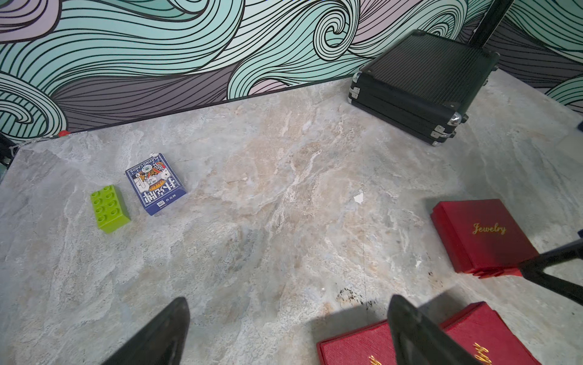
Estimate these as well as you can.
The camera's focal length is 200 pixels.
Prompt: distance gripper fingertips→the red jewelry box at <486, 244>?
Response: Around 30.0 centimetres

Prompt: so is the green brick at <110, 210> left of the tool tip or what
True or false?
Response: True

Prompt: How far does the TCP still need to travel forward to reach the level of the green brick at <110, 210>?
Response: Around 18.6 centimetres

